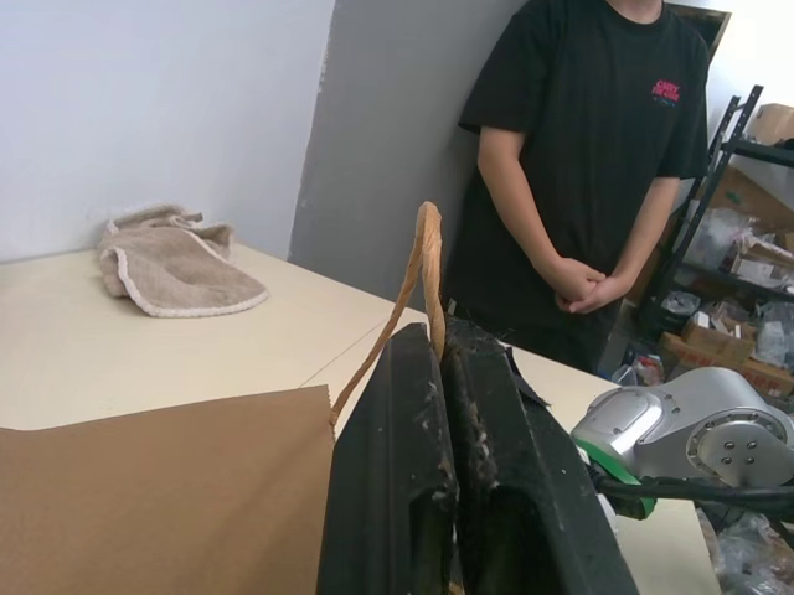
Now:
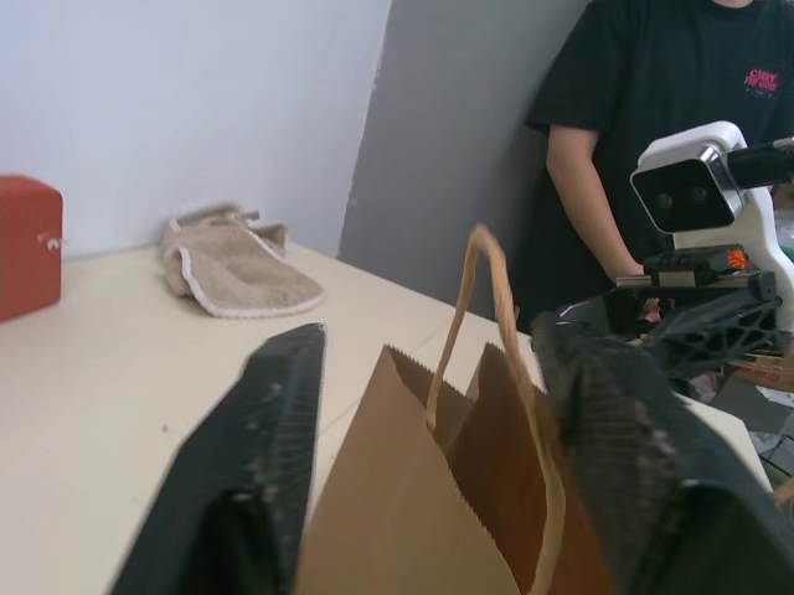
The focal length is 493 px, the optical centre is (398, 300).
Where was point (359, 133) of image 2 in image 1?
[306, 134]
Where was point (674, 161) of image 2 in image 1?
moved
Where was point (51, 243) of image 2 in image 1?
out of view
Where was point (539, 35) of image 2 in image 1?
[477, 41]
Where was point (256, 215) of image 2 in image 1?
[199, 216]
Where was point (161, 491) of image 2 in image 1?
on the gripper
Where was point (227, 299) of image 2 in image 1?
[165, 299]
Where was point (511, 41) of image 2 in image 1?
[451, 46]
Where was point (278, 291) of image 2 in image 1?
[219, 292]
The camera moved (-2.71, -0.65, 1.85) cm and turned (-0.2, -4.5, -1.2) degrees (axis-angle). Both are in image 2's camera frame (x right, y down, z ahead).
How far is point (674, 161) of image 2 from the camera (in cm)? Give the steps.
Same point in image 1: it moved, so can't triangulate
Estimated depth ≈ 21.9 cm
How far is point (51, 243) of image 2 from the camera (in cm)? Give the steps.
Same point in image 1: out of view, so can't triangulate
Estimated depth ≈ 48.1 cm
